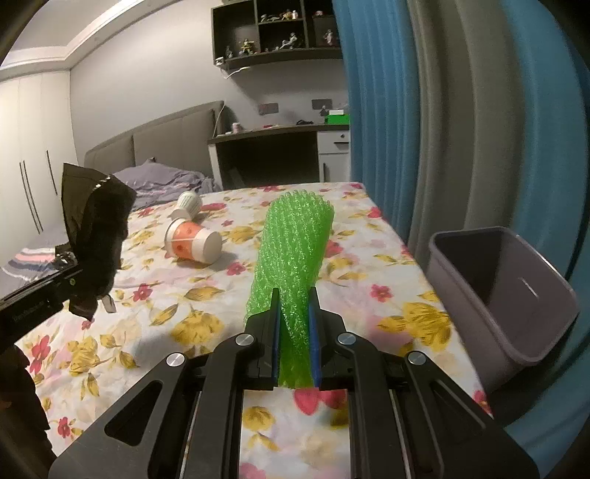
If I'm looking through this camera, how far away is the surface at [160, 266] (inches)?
14
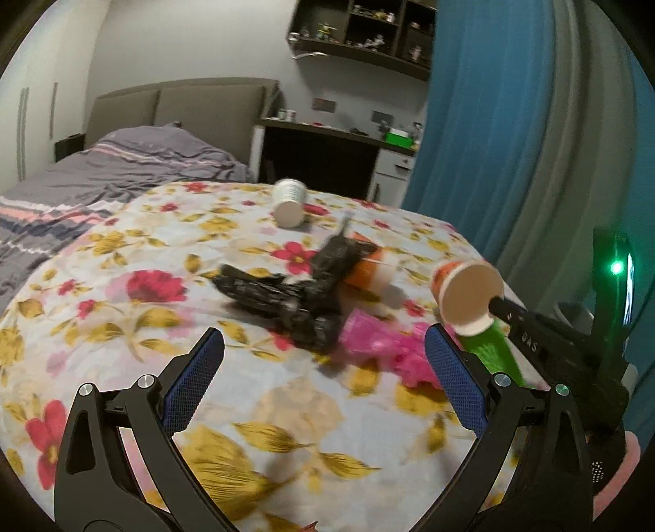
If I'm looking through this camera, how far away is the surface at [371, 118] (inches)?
68
